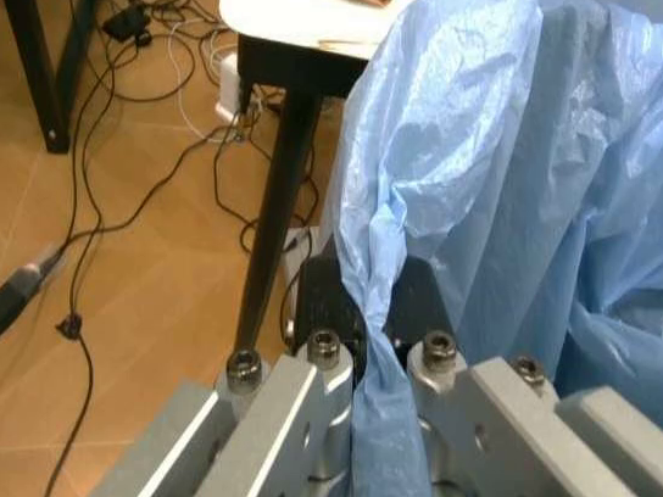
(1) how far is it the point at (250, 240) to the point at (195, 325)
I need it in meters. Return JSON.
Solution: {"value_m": 0.260}
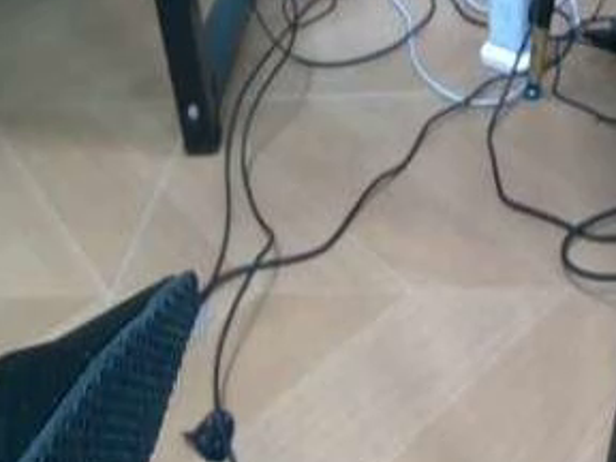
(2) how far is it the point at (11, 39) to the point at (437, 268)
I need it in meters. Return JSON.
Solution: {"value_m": 1.036}
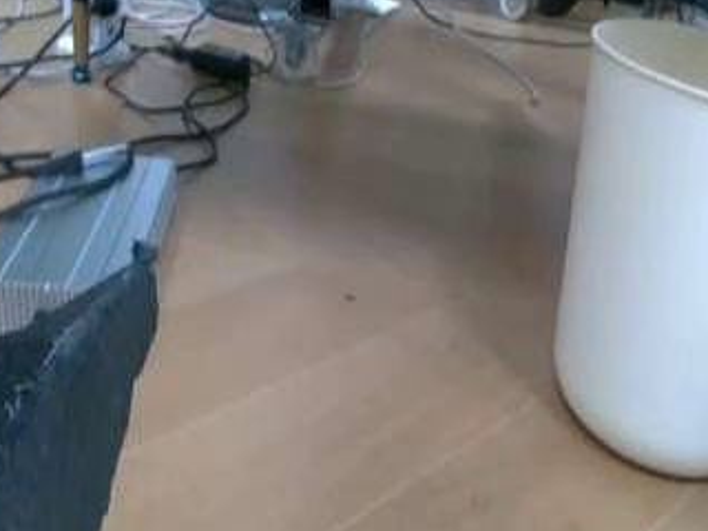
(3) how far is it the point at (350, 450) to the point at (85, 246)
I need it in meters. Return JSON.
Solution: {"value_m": 0.293}
